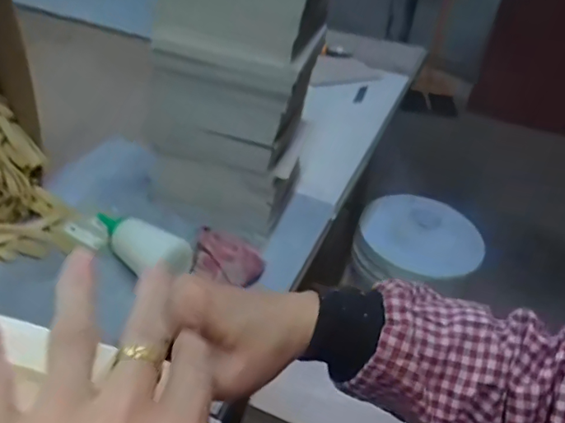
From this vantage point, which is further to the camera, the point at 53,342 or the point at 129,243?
the point at 129,243

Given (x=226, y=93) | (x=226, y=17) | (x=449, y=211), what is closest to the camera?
(x=226, y=17)

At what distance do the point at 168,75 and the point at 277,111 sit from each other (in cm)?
13.5

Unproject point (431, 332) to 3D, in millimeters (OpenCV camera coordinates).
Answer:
(101, 82, 368)

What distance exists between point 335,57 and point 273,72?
0.816m

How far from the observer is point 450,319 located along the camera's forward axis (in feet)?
1.229

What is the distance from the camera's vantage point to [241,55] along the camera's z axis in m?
0.603

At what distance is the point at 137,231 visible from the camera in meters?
0.653

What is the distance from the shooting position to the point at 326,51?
1.374 m

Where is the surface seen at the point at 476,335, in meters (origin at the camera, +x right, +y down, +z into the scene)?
(0.131, 0.084, 0.367)

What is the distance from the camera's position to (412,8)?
1.928 meters

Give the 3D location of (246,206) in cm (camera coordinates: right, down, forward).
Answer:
(-4.8, -0.7, 73.4)

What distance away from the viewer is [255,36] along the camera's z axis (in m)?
0.584

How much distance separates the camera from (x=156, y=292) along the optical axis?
253 mm

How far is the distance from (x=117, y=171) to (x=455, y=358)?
61.8 cm

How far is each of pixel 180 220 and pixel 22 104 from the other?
0.248 metres

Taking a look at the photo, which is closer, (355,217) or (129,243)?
(129,243)

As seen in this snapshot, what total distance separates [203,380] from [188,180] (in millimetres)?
511

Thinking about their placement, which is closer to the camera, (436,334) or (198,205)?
(436,334)

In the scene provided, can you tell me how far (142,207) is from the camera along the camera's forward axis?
75.7 cm

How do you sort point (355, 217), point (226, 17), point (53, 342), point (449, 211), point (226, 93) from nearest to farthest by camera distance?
point (53, 342) < point (226, 17) < point (226, 93) < point (449, 211) < point (355, 217)

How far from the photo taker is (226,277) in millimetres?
639

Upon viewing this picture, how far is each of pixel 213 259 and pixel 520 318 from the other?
36.9cm
